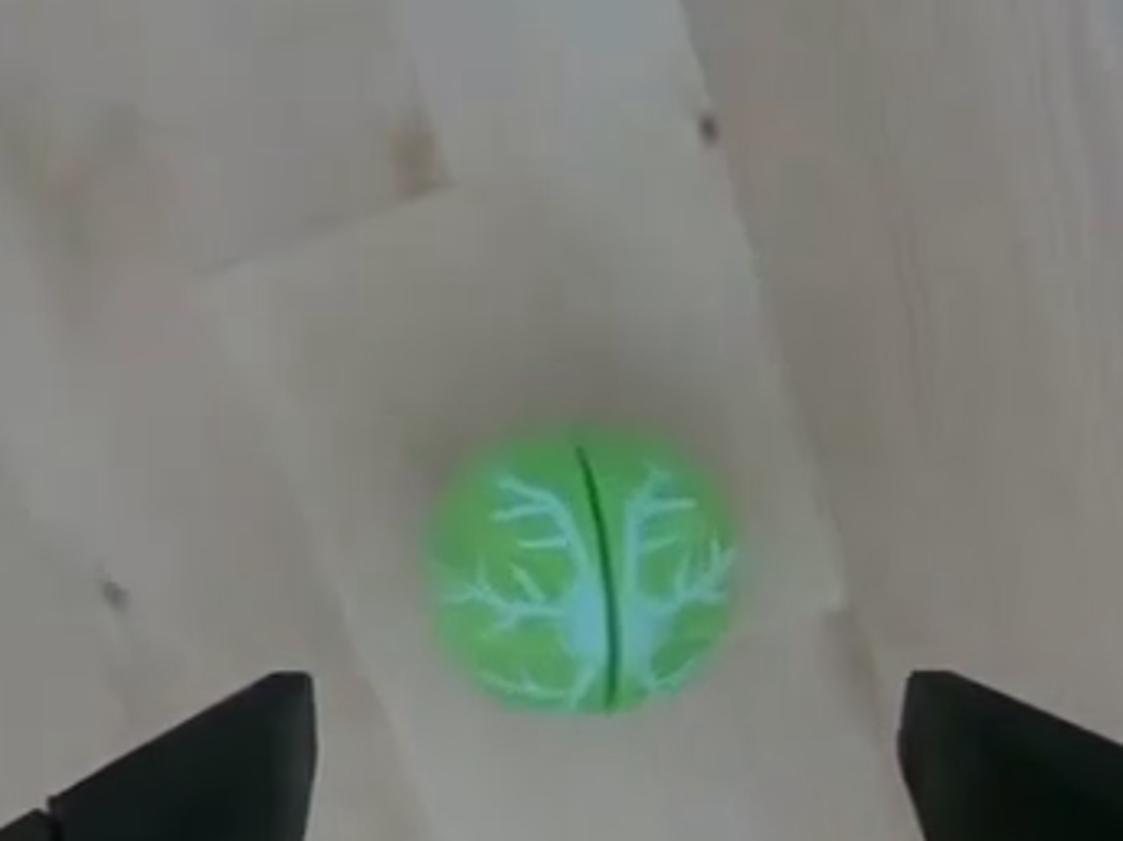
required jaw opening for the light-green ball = 4.8 cm.
